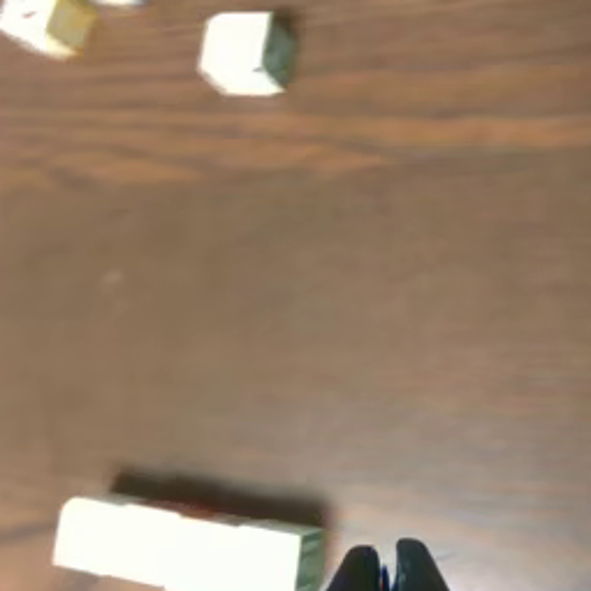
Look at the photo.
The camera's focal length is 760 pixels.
width of the block at column 249, row 47 ... 45 millimeters
